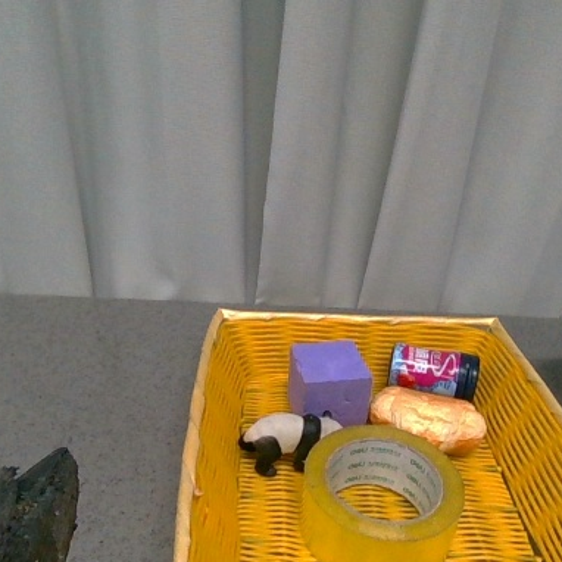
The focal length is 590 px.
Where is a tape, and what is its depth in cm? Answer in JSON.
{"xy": [375, 552], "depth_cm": 37.2}
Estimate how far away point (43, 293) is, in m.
0.709
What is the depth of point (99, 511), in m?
0.440
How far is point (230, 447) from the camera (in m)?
0.480
